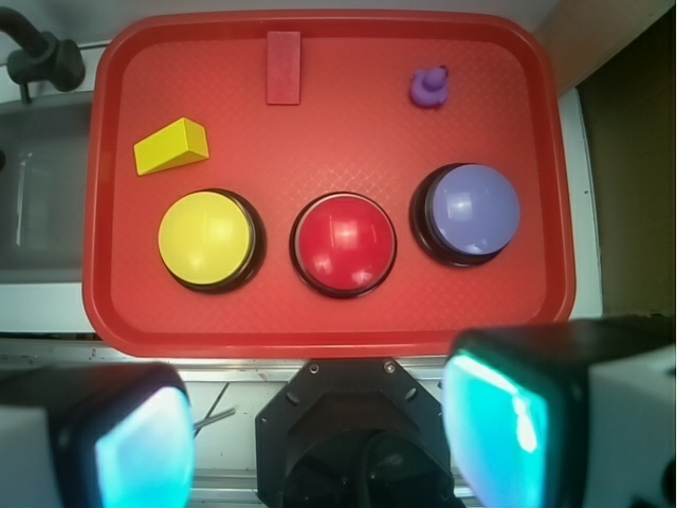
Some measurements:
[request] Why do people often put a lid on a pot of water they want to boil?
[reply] A lid keeps the heat in, so the water boils sooner.
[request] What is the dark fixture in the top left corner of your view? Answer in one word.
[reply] Faucet
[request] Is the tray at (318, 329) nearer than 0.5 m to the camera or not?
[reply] Yes
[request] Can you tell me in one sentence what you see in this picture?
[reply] I see a red tray holding three big push buttons, two blocks and a small purple toy, with my gripper's fingers at the bottom of the view.
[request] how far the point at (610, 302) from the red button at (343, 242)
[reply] 0.258 m
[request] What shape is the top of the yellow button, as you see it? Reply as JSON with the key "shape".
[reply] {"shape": "circle"}
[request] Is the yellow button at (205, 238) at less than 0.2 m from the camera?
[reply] No
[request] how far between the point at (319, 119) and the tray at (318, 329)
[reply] 0.181 m
